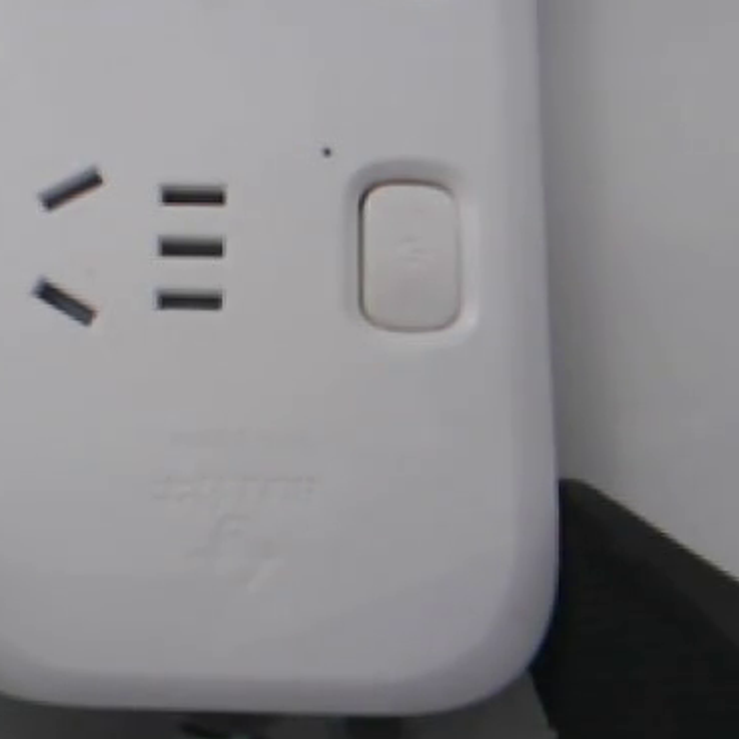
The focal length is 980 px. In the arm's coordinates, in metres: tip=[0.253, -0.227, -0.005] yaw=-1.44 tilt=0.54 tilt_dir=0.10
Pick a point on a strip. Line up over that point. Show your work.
Strip: at (229, 399)
Spot straight below the gripper: (238, 596)
Gap right in the picture ≈ -0.002 m
Gap up in the picture ≈ 0.021 m
Picture right, in the arm's axes = (cos(yaw), sin(yaw)) = (cos(-1.44), sin(-1.44)) = (0.130, -0.991)
Picture up, in the arm's axes = (-sin(yaw), cos(yaw)) = (0.991, 0.130)
Move = gap right × picture right + gap up × picture up = -0.002 × (0.130, -0.991) + 0.021 × (0.991, 0.130) = (0.021, 0.005) m
Target = tip + move = (0.253, -0.227) + (0.021, 0.005) = (0.274, -0.222) m
Distance to move = √(0.021² + 0.005²) = 0.022 m
Lined up already (within 0.02 m)? 0.022 ≥ 0.02, so no
